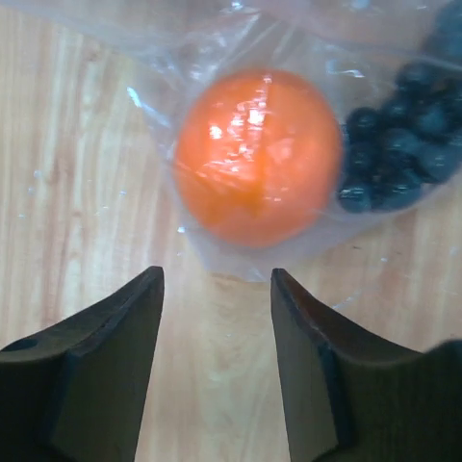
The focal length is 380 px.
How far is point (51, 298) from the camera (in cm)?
22.6
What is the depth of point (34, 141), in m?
0.222
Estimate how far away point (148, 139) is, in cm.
21.9
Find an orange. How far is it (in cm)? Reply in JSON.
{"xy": [257, 159], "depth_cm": 16.0}
